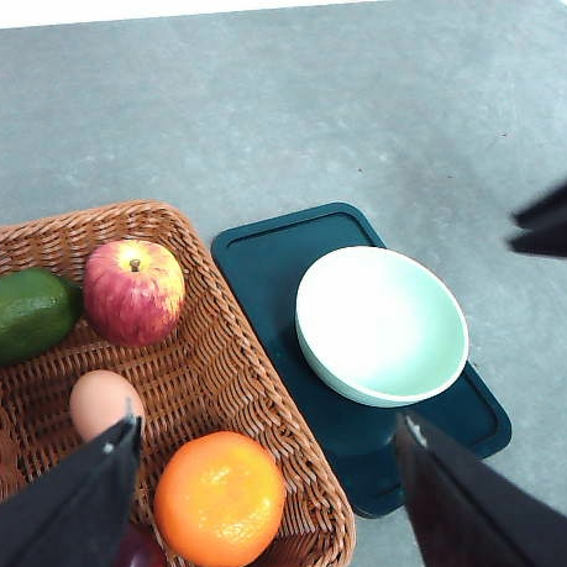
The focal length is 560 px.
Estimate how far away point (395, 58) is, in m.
0.767
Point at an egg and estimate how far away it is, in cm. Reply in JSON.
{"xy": [103, 398], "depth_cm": 36.0}
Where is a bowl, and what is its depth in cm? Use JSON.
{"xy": [383, 336], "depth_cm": 48.9}
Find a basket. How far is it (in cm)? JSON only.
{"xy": [1, 423], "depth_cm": 36.9}
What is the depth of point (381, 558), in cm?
39.1
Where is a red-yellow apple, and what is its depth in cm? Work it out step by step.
Position in the image: (132, 284)
Opposite edges: (133, 240), (133, 346)
Span in pixels = 346 - 240 = 106 px
Physical span ≈ 7.6 cm
Depth = focal length * physical span / span in pixels = 560 * 7.6 / 106 = 40.2 cm
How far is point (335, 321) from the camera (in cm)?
48.5
